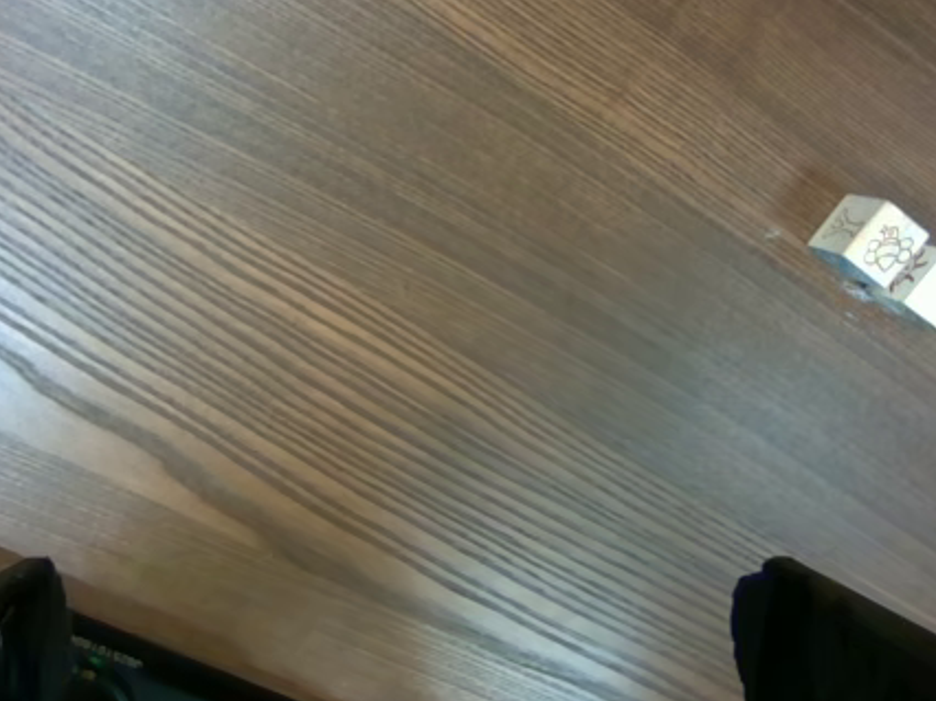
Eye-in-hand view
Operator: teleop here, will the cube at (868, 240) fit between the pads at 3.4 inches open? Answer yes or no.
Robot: Yes.
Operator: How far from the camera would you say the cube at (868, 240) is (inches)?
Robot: Close to 12.7 inches.
